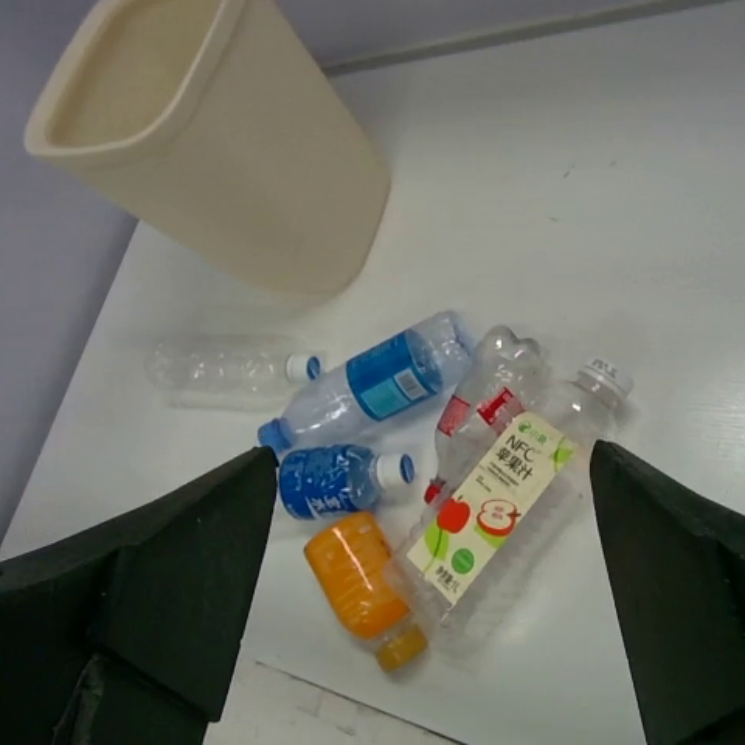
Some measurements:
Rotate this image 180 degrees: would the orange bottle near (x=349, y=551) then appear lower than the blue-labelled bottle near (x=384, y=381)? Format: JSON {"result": "no"}
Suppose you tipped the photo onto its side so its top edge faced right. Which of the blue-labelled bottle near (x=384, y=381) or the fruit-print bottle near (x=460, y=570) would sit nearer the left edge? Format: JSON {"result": "the fruit-print bottle"}
